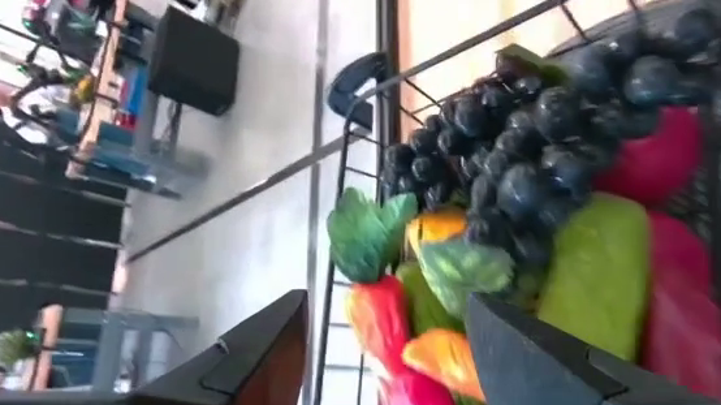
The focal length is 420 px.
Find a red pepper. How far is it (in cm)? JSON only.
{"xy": [375, 304], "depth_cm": 26.4}
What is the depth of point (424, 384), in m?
0.200
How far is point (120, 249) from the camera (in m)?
3.927
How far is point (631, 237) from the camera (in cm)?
17.9
